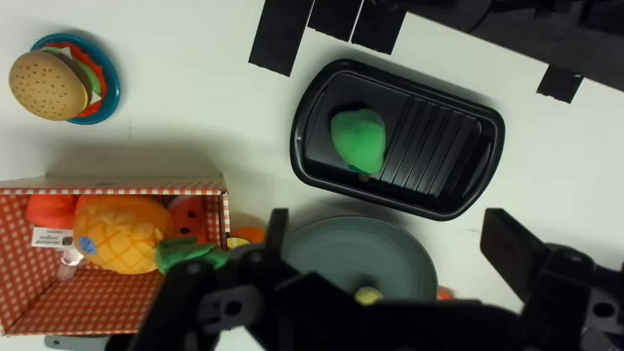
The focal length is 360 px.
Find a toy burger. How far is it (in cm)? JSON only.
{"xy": [64, 82], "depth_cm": 34.7}
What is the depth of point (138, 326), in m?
0.402
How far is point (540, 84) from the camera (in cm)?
43.8
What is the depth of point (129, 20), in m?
0.390
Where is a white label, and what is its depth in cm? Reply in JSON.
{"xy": [48, 237], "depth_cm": 37.6}
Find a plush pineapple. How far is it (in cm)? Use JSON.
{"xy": [122, 224], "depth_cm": 34.4}
